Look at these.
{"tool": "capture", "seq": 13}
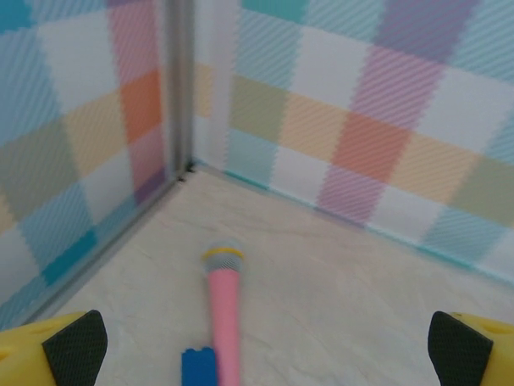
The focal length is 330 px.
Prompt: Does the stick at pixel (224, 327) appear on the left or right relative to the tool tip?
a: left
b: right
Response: a

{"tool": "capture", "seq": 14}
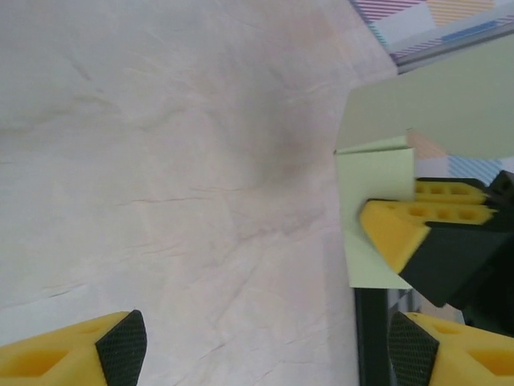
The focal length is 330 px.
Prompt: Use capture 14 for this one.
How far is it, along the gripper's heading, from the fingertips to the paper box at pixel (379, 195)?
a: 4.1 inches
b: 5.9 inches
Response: a

